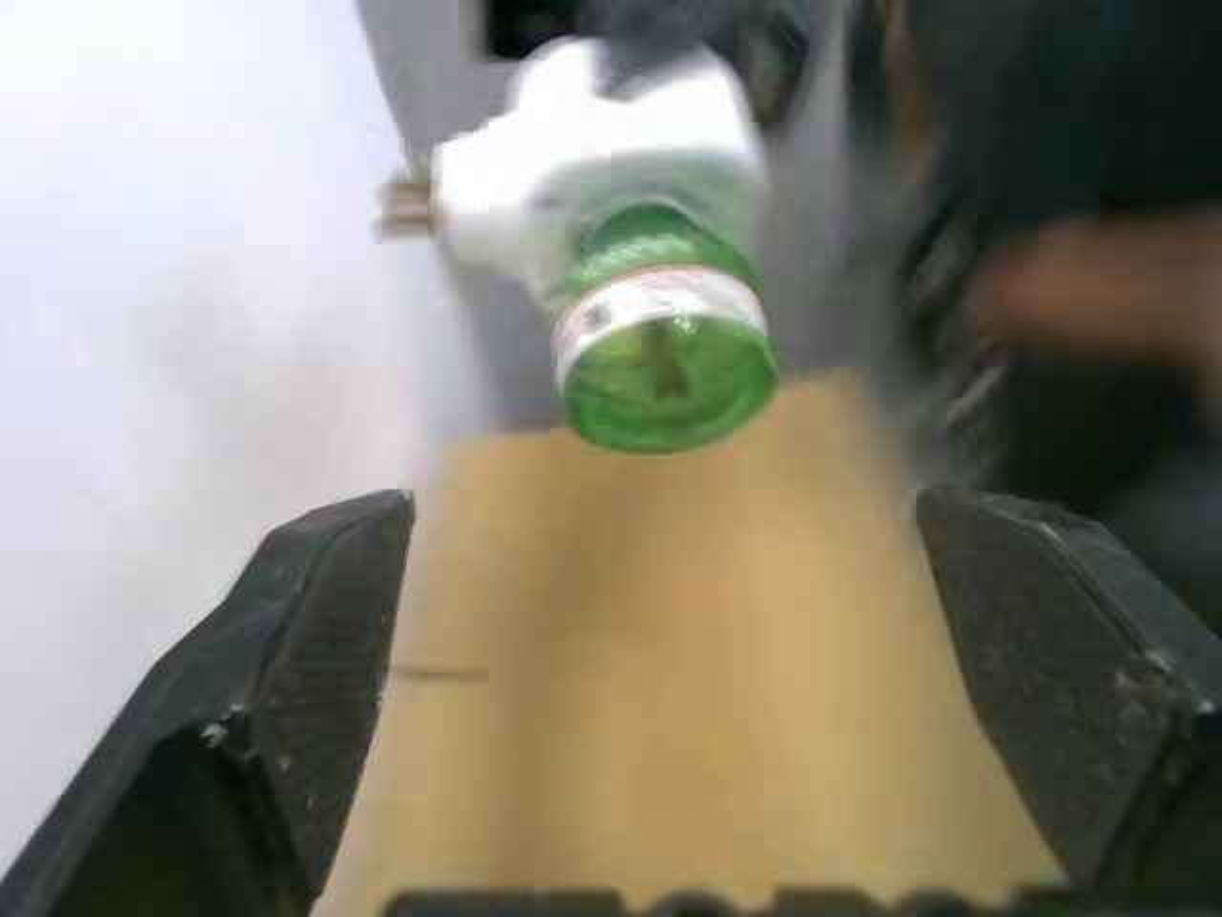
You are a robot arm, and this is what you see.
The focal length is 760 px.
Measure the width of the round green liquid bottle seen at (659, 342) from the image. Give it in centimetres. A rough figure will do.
4 centimetres
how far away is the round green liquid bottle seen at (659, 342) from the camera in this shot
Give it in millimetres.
131 millimetres
